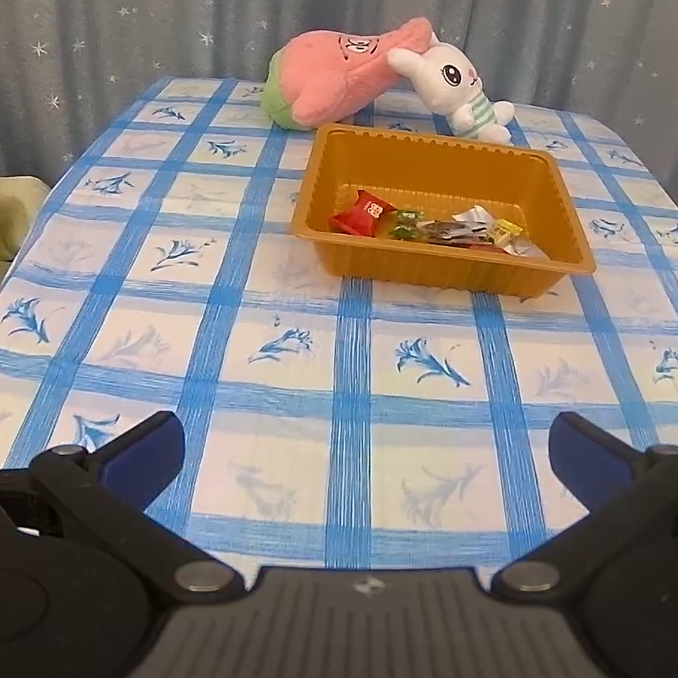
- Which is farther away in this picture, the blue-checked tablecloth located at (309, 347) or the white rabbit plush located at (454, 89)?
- The white rabbit plush.
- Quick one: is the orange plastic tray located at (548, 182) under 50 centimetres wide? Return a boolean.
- True
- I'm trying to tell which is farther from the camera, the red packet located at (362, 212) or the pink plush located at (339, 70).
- The pink plush.
